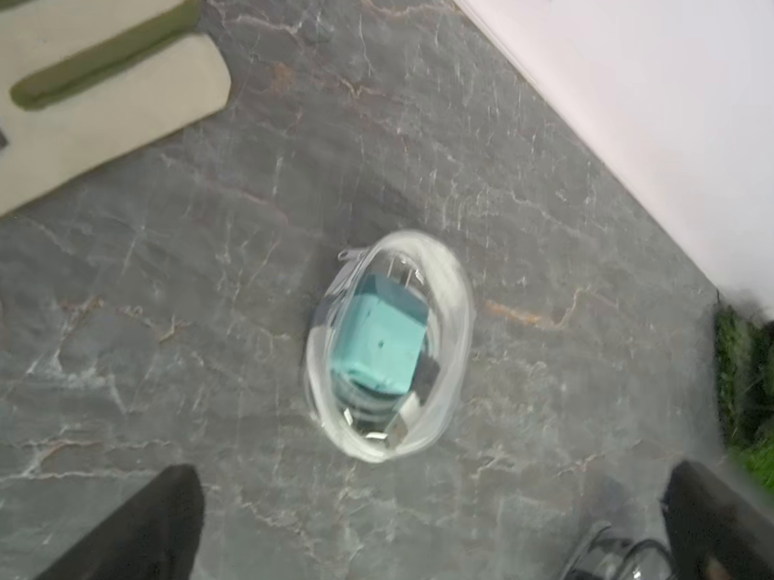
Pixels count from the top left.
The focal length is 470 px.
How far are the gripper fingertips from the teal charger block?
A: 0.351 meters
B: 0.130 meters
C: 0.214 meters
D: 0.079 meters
B
